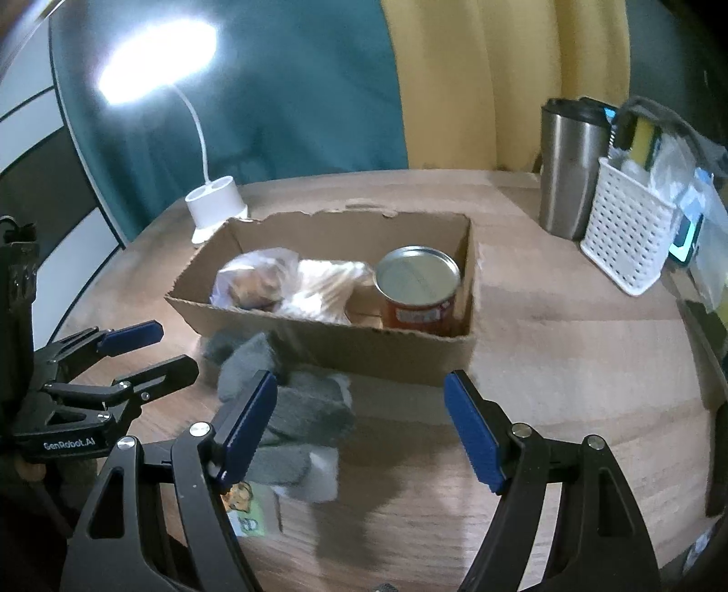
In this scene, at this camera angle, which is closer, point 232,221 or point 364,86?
point 232,221

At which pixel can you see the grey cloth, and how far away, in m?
[300,410], 0.146 m

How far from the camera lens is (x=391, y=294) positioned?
0.551 feet

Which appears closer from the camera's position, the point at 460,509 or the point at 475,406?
the point at 475,406

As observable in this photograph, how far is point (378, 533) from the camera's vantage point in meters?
0.125

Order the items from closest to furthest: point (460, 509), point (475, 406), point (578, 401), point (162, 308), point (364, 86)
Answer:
point (475, 406), point (460, 509), point (578, 401), point (162, 308), point (364, 86)

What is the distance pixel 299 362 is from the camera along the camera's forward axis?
22.1cm

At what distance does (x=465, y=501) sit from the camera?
0.129 m

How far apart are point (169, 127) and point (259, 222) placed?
484 mm

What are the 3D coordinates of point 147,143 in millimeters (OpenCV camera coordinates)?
(-534, -385, 465)

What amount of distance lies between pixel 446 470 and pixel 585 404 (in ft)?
0.386

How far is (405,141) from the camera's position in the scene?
0.436m

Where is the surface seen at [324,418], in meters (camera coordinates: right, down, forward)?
(-0.021, 0.067, 0.145)

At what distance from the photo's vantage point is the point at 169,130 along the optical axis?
446 millimetres

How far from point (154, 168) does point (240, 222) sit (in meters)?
0.539

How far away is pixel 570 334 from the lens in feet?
0.624

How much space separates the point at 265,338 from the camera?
16.7 centimetres

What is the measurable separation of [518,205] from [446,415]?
31.8 centimetres
